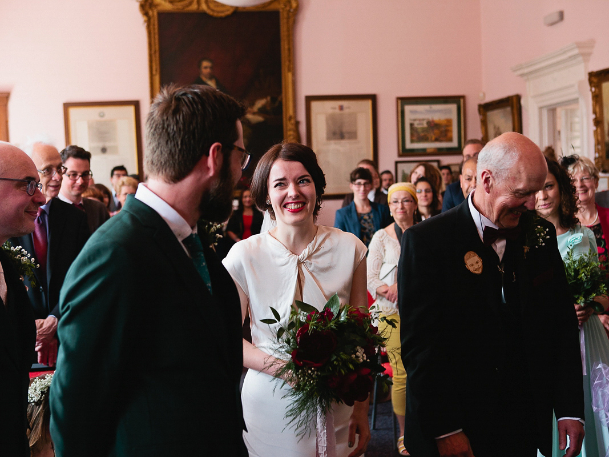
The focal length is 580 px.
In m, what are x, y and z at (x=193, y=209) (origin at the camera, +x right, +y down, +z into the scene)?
(-0.29, -0.05, 1.49)

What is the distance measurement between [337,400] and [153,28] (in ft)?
30.7

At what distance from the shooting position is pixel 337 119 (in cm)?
1072

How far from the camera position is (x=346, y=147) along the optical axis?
425 inches

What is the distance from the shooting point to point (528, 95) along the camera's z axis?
30.7 feet

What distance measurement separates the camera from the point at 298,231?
8.19 ft

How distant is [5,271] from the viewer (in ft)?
7.15

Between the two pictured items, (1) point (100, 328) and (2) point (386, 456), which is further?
(2) point (386, 456)

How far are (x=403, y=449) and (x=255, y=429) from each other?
208 centimetres

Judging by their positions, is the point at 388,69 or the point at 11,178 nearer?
the point at 11,178

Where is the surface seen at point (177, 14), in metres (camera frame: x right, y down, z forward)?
(-2.23, -3.75, 10.16)

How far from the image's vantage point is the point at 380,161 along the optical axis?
10918 millimetres

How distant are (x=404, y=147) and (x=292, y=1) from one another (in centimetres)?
335

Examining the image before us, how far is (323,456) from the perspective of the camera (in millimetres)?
2257

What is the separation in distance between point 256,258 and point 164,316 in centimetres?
113

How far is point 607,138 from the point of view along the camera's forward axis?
299 inches

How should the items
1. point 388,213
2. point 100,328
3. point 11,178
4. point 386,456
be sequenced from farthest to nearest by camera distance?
point 388,213, point 386,456, point 11,178, point 100,328

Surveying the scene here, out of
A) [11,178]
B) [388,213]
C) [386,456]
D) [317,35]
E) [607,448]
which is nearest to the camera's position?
[11,178]

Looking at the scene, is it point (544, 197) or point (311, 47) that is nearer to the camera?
point (544, 197)

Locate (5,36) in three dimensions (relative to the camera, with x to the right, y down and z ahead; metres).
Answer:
(-5.07, -3.26, 9.77)

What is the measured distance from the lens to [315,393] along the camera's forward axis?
2.08 metres

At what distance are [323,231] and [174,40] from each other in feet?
28.3

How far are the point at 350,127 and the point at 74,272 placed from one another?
32.0 ft
